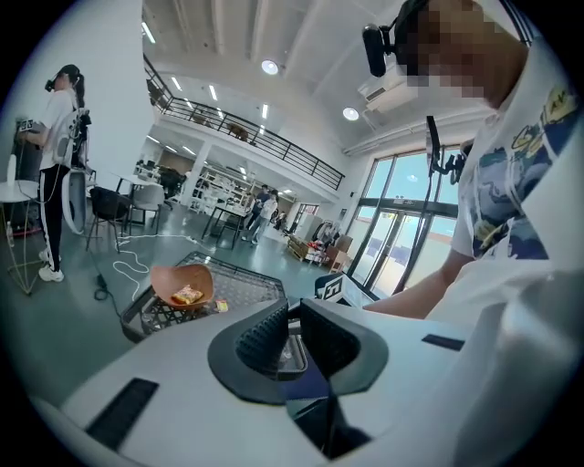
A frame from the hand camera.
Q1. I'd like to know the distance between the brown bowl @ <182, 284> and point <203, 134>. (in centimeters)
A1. Just about 523.4cm.

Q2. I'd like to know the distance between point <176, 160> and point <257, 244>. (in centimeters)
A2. Just about 559.2cm.

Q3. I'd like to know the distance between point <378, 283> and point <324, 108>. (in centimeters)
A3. Just about 611.2cm.

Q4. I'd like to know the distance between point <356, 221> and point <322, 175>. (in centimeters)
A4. Just about 227.0cm.

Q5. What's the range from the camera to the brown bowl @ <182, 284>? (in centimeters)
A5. Somewhere near 45.1cm.

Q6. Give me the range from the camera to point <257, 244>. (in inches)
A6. 145.7in.

